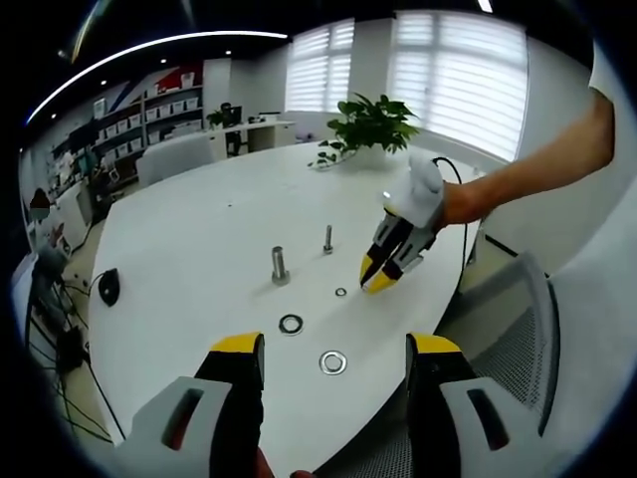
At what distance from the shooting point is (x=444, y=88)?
5.730ft

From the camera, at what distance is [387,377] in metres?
0.224

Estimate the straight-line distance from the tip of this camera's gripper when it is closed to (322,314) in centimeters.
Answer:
19.4

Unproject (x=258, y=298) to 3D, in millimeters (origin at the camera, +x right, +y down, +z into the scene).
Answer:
(-114, 87, 317)

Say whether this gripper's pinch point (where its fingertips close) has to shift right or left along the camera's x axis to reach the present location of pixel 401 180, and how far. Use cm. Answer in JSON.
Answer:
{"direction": "right", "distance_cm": 7.7}

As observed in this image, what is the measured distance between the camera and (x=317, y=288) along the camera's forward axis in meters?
0.344

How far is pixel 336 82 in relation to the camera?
283.8cm

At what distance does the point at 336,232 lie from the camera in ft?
1.572

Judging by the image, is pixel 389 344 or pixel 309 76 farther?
pixel 309 76

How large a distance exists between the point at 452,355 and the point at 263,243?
0.410 metres

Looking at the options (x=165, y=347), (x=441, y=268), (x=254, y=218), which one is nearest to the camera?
(x=165, y=347)

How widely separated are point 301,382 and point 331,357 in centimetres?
5.4

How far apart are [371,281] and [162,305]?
0.362m

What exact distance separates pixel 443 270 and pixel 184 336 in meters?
0.489

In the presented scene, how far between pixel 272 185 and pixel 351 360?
0.617 m

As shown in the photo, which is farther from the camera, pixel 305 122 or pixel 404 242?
pixel 305 122

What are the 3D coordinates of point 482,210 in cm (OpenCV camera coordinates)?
(20.6, -4.5, 22.7)

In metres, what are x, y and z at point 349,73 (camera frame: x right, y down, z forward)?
(0.328, -2.714, 2.530)

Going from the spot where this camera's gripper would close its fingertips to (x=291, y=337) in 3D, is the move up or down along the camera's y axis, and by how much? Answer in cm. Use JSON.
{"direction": "down", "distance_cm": 7.0}

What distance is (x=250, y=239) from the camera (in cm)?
44.1

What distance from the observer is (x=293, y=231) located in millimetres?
472

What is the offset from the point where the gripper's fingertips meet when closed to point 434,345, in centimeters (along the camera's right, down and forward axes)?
(4.8, -0.9, -3.0)

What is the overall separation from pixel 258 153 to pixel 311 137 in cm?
303.7

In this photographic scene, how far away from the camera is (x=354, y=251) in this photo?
42.9cm

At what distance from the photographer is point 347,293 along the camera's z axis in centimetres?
33.9

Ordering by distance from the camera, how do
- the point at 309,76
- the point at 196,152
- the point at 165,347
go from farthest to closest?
the point at 309,76, the point at 196,152, the point at 165,347

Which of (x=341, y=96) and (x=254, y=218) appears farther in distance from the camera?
(x=341, y=96)
